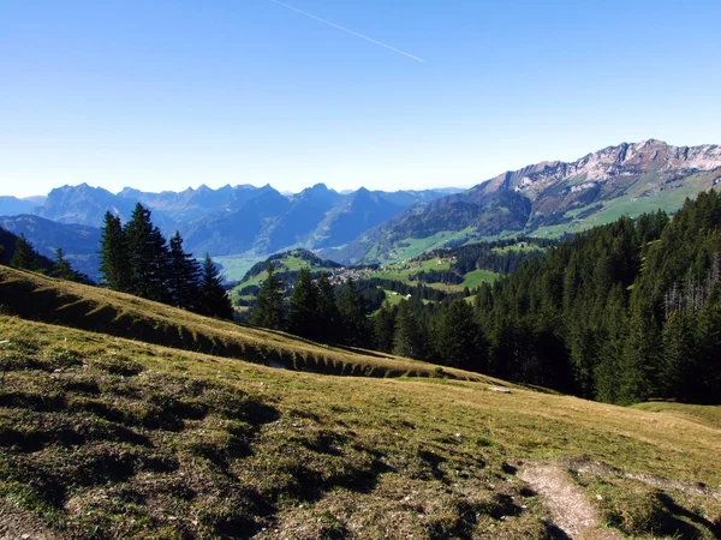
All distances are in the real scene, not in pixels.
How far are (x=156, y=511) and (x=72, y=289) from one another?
40.5m

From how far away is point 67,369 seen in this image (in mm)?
16328

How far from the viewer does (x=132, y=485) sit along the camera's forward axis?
10992 mm

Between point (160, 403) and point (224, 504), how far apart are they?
19.6 feet

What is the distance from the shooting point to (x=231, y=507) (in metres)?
11.1

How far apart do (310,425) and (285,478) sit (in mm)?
4207

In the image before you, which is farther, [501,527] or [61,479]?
[501,527]

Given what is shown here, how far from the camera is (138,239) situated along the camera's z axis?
236ft

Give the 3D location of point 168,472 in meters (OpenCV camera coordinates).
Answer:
(-5.68, 6.00, 11.95)

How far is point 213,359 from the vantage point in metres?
27.8

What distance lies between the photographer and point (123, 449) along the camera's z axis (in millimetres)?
12219

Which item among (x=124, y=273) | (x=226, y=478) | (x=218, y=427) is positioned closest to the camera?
(x=226, y=478)

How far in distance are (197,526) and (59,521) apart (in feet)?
9.76

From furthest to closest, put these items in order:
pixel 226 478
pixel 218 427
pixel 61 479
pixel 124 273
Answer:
pixel 124 273 → pixel 218 427 → pixel 226 478 → pixel 61 479

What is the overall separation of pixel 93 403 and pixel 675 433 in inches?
1746

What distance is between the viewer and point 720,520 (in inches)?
624

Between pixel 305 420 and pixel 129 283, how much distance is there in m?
68.6

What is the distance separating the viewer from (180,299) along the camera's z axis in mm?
77750

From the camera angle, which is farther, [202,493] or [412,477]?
[412,477]

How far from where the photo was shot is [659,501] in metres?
15.6

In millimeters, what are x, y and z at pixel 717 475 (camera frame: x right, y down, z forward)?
(21043, 12131, 23750)

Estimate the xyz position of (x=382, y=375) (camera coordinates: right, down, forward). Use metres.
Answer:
(2.86, 13.53, 51.94)
